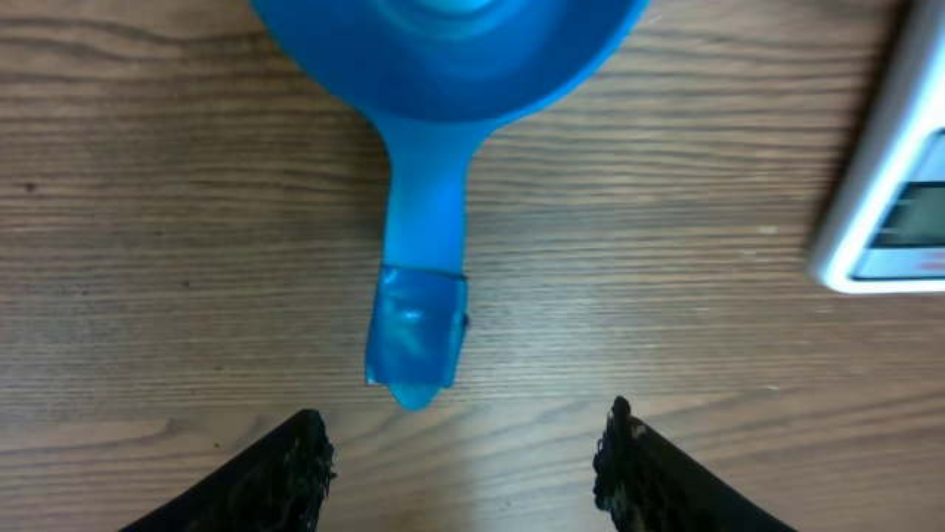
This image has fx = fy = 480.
(1) How much more must the gripper move forward for its fingers to be level with the small blue scoop at column 445, row 65?
(A) 43 millimetres
(B) 78 millimetres
Solution: (B)
(2) Robot, how far forward along the gripper's pointing direction is the scale at column 877, row 256 from your fingertips?
(A) 76 millimetres
(B) 37 millimetres
(C) 157 millimetres
Solution: (A)
(3) How far up or down in the gripper frame must the TCP shift to be aligned with the small blue scoop at column 445, row 65?
(A) up by 64 millimetres
(B) down by 64 millimetres
Solution: (A)
(4) Aligning with the scale at column 877, row 256. Lateral correction? Vertical correction?
(A) right by 138 millimetres / up by 4 millimetres
(B) left by 138 millimetres / up by 4 millimetres
Solution: (A)
(5) lateral offset of the small blue scoop at column 445, row 65 from the gripper fingers (millimetres)?
Solution: left by 8 millimetres
